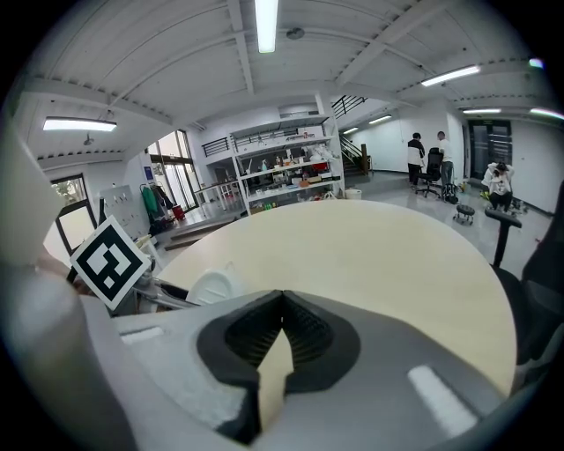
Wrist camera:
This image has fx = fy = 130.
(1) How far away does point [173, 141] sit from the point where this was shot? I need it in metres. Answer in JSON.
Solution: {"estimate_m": 4.27}
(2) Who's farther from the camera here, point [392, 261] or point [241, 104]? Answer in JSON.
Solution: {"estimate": "point [241, 104]"}
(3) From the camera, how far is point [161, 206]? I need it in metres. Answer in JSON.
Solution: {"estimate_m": 3.04}
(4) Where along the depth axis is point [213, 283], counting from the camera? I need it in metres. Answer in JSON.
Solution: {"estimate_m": 0.18}
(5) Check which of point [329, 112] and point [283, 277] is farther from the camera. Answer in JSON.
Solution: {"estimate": "point [329, 112]"}
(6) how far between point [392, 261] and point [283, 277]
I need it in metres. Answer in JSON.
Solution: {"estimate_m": 0.26}
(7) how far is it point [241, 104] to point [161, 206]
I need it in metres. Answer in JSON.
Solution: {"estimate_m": 3.46}
